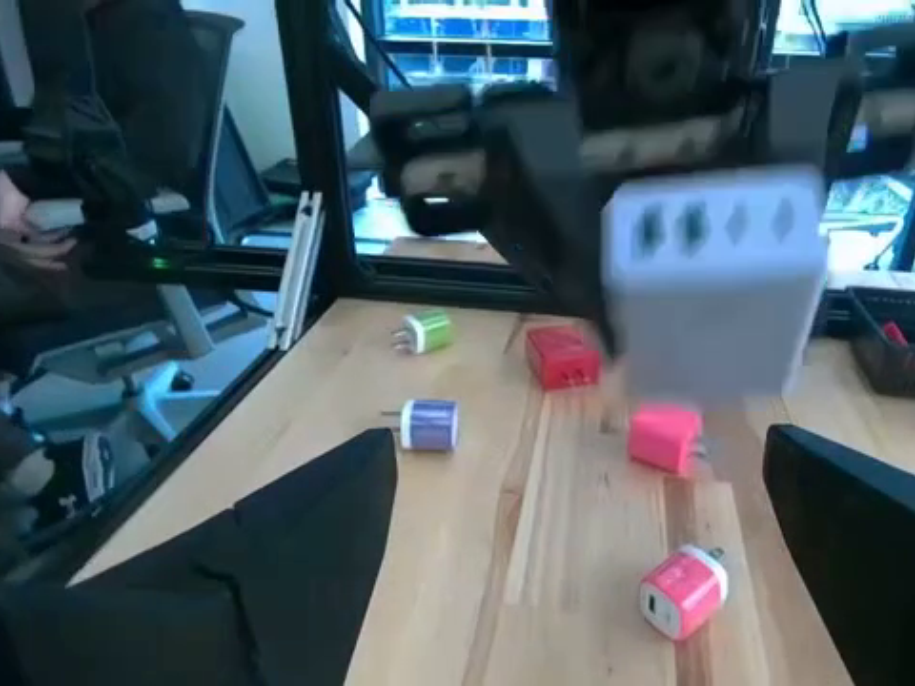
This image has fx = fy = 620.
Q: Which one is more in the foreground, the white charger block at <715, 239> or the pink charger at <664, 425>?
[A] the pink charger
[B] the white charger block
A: [B] the white charger block
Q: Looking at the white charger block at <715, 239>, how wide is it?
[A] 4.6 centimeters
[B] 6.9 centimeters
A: [A] 4.6 centimeters
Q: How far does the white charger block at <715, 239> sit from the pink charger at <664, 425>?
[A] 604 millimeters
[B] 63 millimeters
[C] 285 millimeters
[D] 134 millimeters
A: [C] 285 millimeters
